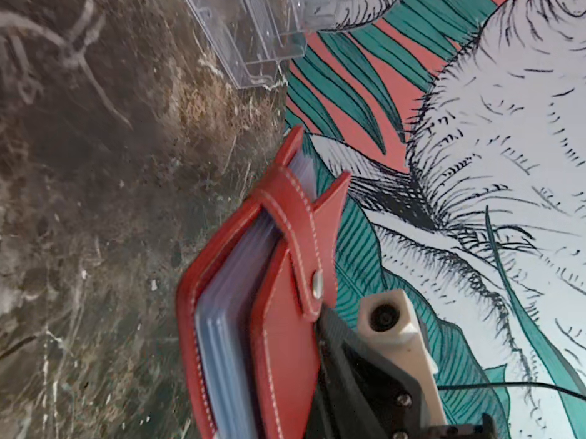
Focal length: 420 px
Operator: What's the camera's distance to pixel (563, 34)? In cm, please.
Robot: 56.0
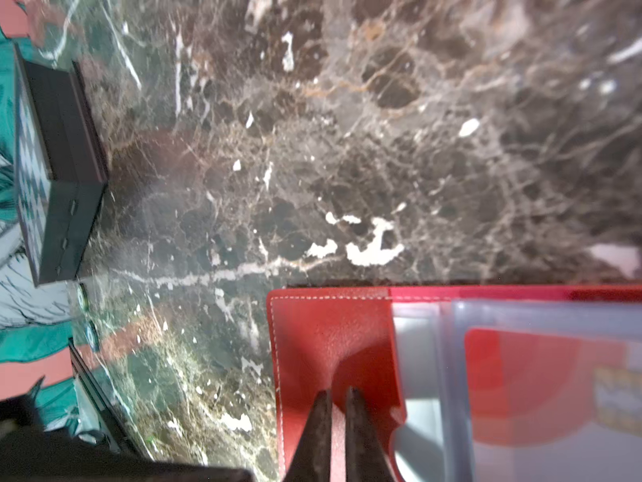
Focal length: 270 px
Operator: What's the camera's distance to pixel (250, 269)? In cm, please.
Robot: 13.4
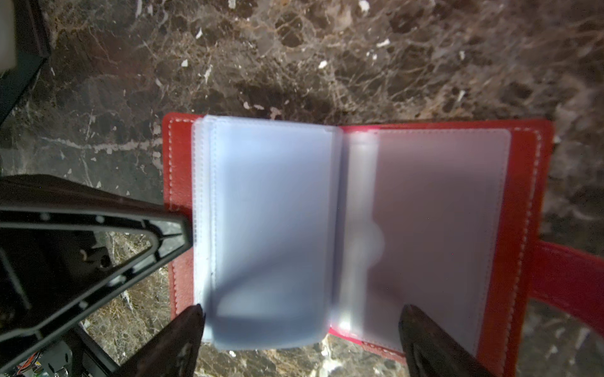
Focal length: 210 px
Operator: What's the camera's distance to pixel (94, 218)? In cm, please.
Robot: 8.4
